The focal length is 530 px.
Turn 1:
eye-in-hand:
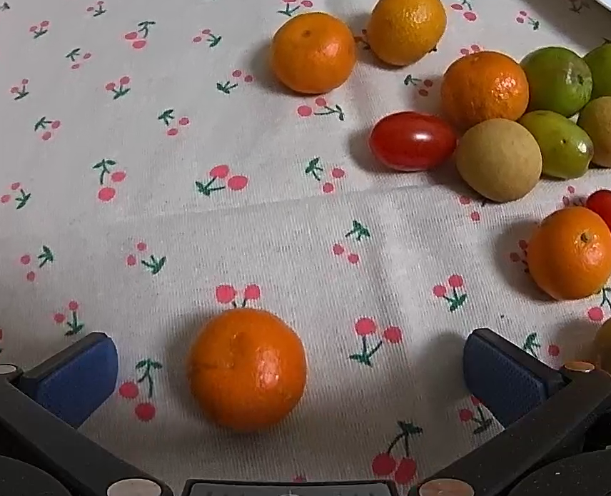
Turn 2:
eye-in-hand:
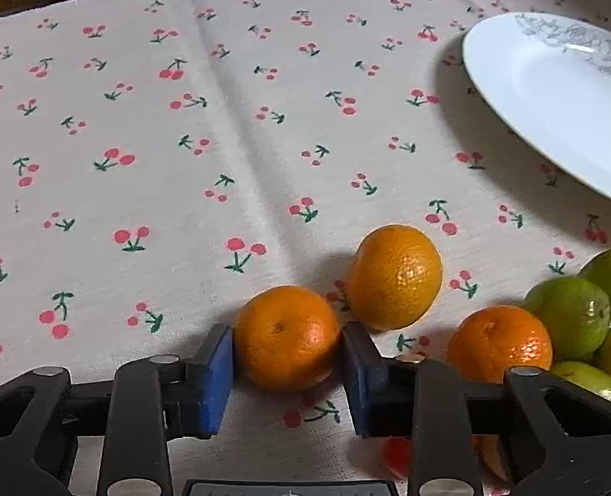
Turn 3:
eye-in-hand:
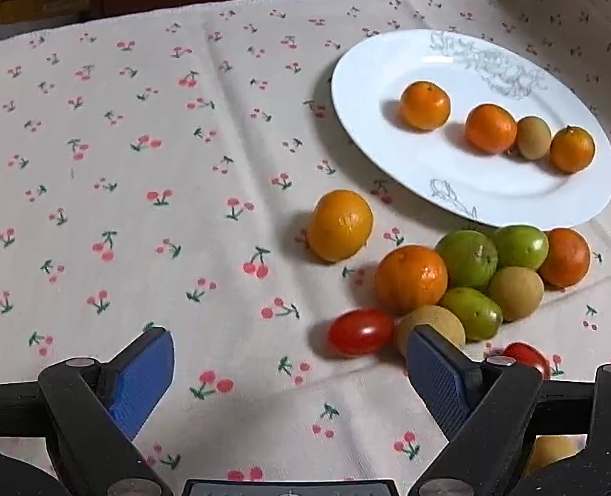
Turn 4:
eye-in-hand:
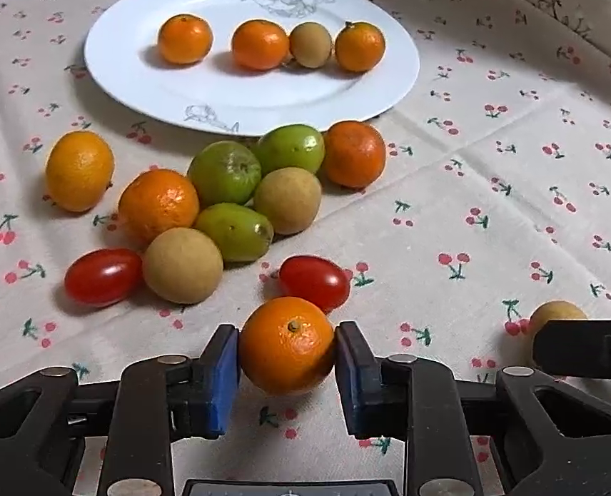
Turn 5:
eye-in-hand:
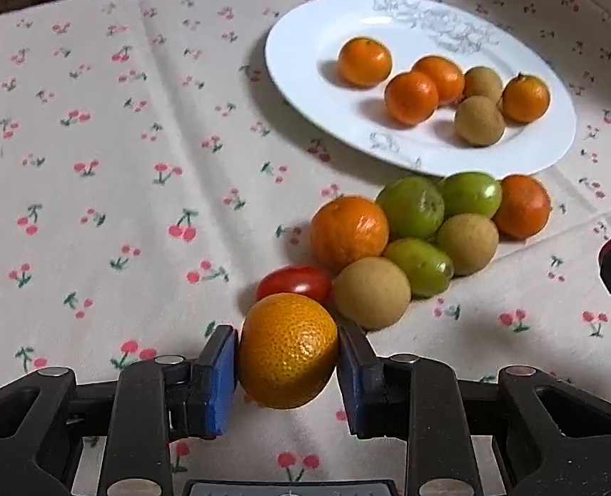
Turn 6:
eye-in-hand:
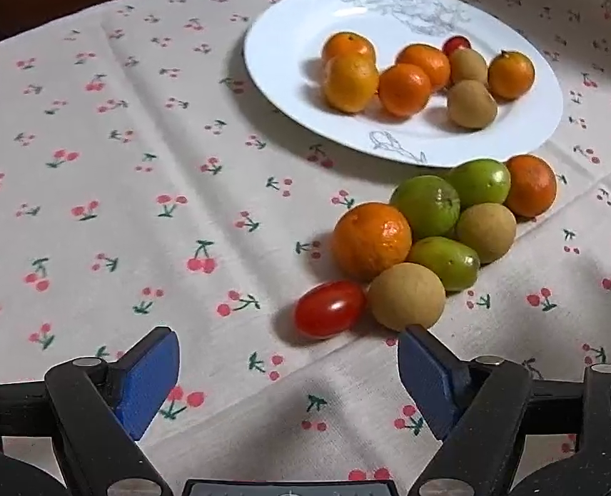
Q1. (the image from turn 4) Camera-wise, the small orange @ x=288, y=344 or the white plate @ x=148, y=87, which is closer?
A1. the small orange

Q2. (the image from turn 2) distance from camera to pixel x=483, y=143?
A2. 24.4 cm

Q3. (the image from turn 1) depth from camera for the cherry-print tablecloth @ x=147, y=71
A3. 20.6 cm

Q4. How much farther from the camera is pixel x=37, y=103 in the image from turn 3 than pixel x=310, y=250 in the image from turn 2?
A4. 11.5 cm

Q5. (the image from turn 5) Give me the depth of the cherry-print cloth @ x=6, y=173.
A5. 24.6 cm

